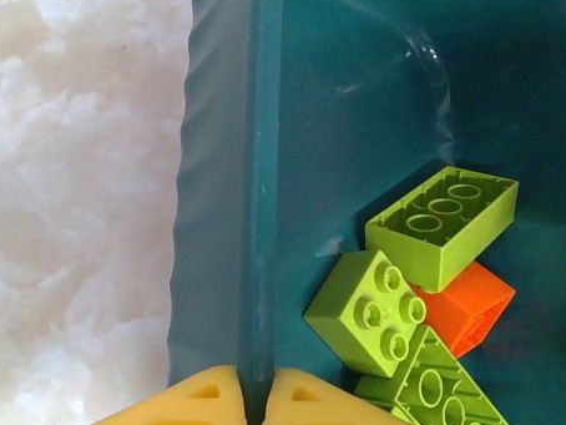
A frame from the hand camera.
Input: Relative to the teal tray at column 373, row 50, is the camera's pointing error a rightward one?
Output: no
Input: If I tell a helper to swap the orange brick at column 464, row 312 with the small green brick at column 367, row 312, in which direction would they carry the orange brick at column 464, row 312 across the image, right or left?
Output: left
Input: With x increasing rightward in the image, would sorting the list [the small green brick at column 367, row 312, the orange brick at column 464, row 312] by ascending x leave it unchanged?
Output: yes
